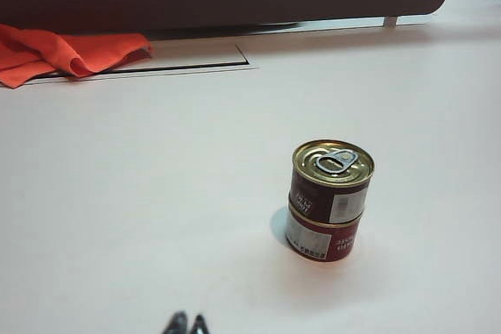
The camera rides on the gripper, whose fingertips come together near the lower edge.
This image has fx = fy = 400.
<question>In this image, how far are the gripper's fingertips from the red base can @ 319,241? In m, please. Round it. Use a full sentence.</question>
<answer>Measured from the fingertips, the red base can @ 319,241 is 0.20 metres away.</answer>
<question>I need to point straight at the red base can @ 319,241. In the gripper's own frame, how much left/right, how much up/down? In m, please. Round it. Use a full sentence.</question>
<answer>The sideways and vertical offset from the gripper's axis to the red base can @ 319,241 is 0.07 metres right and 0.10 metres down.</answer>
